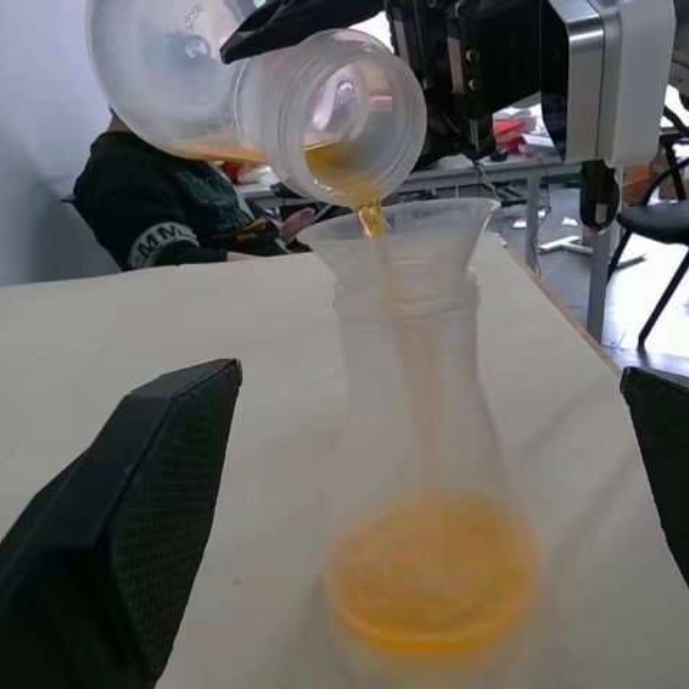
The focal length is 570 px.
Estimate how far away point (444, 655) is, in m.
0.208
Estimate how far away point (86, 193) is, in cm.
91.4
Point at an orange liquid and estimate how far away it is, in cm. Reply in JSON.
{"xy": [431, 596], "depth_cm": 23.0}
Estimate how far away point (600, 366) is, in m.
0.400
